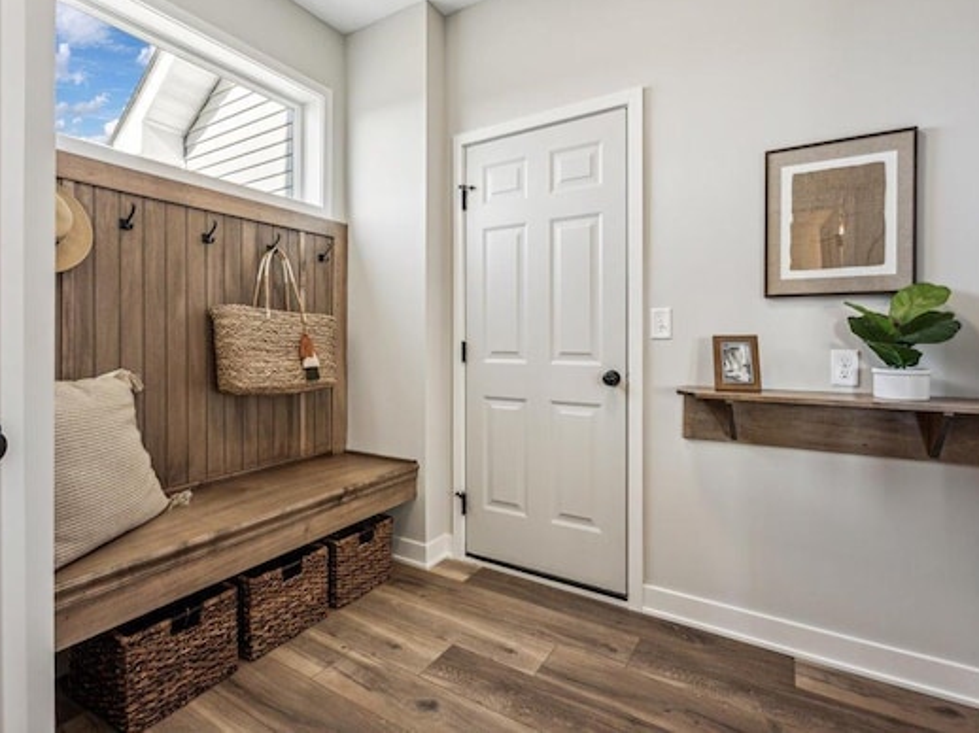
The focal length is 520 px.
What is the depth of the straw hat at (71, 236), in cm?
169.2
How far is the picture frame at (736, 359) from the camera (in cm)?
188.8
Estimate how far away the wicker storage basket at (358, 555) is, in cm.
224.0
